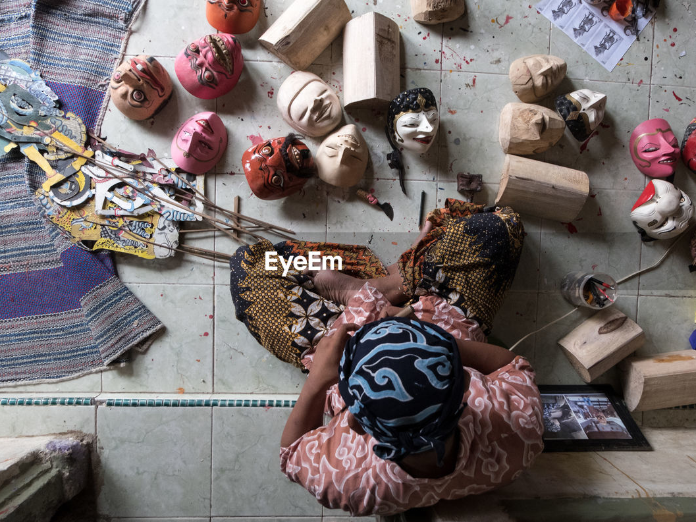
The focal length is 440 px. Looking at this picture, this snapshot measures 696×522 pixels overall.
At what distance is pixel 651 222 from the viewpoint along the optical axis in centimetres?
222

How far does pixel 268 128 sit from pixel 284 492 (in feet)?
6.37

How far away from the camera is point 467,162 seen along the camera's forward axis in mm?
2389

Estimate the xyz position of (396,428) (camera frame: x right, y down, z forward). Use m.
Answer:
(0.12, 0.41, 1.07)

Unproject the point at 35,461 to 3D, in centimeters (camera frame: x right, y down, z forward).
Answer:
(-150, 97, 220)

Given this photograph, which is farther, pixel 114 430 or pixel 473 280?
pixel 114 430

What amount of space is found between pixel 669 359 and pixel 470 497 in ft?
4.83

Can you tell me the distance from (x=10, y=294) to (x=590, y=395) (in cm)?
315

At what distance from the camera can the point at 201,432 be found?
7.68 ft

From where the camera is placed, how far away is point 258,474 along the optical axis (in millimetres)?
2326

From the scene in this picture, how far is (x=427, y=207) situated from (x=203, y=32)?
1514mm

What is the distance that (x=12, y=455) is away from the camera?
7.04ft

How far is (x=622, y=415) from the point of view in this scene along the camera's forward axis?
7.66 ft

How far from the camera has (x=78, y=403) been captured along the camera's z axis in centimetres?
236

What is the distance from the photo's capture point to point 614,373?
2.43 m

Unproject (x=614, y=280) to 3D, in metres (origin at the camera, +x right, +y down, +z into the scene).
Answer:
(1.48, 0.11, 2.35)

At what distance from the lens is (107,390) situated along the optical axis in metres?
2.43

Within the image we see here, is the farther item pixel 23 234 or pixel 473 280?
pixel 23 234

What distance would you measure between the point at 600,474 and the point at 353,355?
1583mm

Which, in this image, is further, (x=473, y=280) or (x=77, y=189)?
(x=77, y=189)

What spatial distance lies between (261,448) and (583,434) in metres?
1.71
